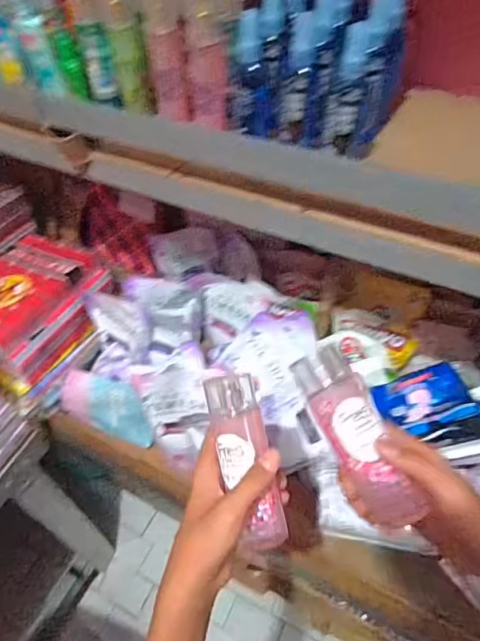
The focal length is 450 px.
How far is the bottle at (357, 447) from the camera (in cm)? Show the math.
Edges: (317, 346), (413, 526)
Real size ≈ 16.2 cm
Size in pixels = √((413 - 317)² + (526 - 346)²) = 204 px
Depth = focal length × real size / size in pixels = 450 × 16.2 / 204 = 35.7 cm
